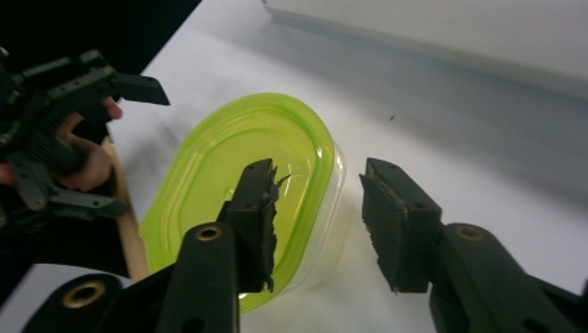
How far does the surface at (210, 96) lie from the point of view of this shot, in cm?
=> 30 centimetres
Of the surface at (137, 232) and the surface at (398, 172), which one is farther from the camera?
=> the surface at (137, 232)
Is the surface at (556, 271) less than 23 centimetres from the camera? True or false?
=> true
Looking at this photo, would you say the surface at (266, 217) is nearer to the camera than the surface at (54, 117)? True or false?
=> true
In this photo, does the surface at (404, 305) lie less than 9 centimetres from the point the shot was taken from? True or false?
=> false
The surface at (54, 117) is how far from the surface at (137, 232), in cm?
=> 12 centimetres
